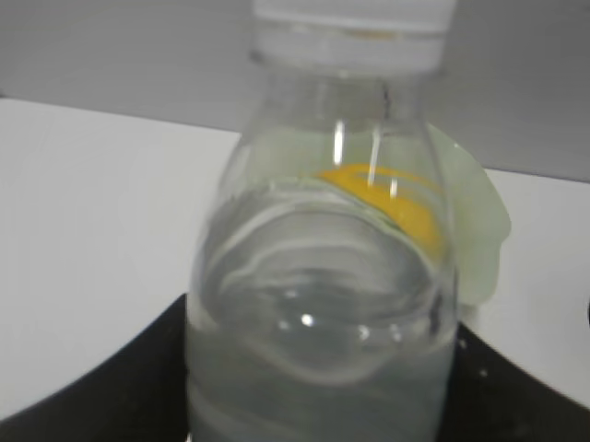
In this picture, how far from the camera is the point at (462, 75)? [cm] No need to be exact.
I'd estimate 35cm.
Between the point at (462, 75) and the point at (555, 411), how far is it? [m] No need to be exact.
roughly 0.33m
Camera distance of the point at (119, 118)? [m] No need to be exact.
Roughly 0.43m.
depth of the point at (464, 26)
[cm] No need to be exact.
Around 31cm.
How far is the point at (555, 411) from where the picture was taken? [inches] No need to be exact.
About 3in from the camera.
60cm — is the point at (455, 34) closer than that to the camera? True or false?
true
